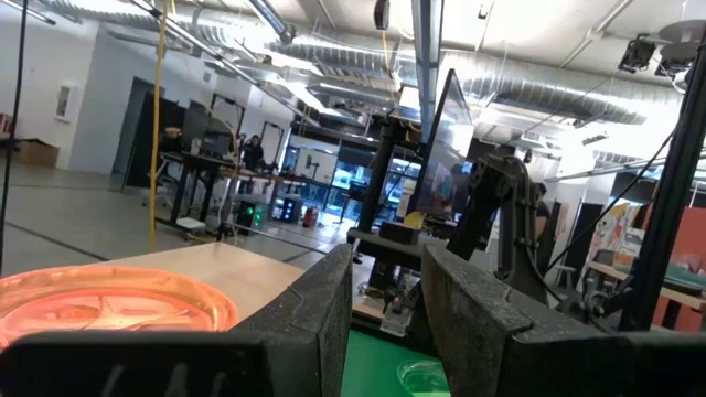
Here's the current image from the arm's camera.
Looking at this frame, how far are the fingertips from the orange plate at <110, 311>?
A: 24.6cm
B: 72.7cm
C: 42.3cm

A

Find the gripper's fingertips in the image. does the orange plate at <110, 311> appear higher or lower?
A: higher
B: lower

B

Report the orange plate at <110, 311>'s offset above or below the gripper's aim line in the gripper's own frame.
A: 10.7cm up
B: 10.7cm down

B

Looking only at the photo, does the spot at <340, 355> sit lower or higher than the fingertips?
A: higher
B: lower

B

